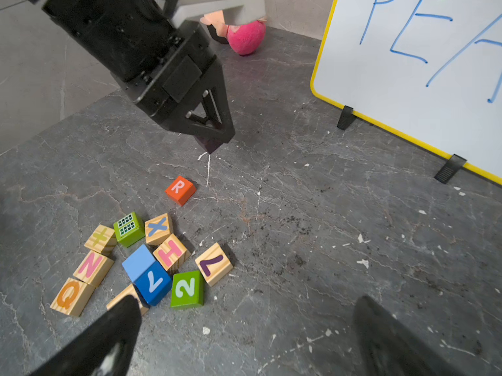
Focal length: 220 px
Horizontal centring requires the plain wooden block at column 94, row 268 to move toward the right.
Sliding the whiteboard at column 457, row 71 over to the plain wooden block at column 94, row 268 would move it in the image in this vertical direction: down.
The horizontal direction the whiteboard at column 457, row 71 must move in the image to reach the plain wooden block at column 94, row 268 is left.
